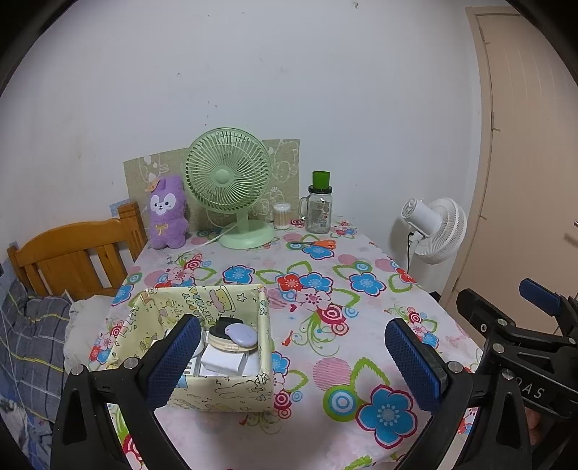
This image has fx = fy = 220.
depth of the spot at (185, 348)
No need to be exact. Approx. 9 centimeters.
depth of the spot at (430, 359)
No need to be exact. Approx. 7 centimeters.
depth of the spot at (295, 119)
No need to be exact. Approx. 62 centimeters.
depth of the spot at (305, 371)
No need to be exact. Approx. 29 centimeters.
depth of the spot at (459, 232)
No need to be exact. Approx. 65 centimeters.
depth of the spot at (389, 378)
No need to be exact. Approx. 26 centimeters.
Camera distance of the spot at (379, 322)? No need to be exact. Approx. 36 centimeters.
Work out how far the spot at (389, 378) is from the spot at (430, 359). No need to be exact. Approx. 26 centimeters.
